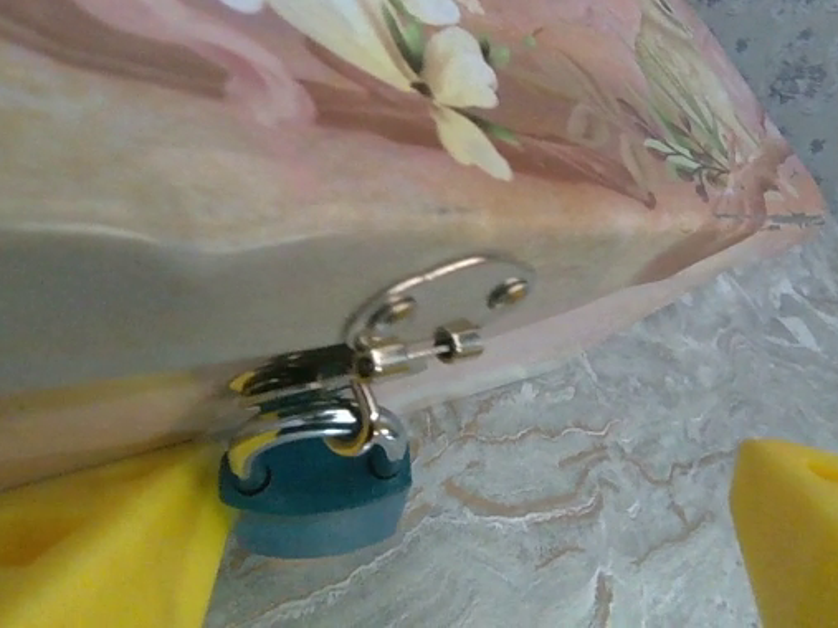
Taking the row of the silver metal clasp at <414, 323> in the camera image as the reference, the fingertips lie below it.
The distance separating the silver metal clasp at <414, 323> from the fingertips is 2.6cm.
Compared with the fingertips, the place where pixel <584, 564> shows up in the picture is lower.
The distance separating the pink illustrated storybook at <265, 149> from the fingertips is 5.8cm.
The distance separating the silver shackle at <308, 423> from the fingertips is 2.7cm.
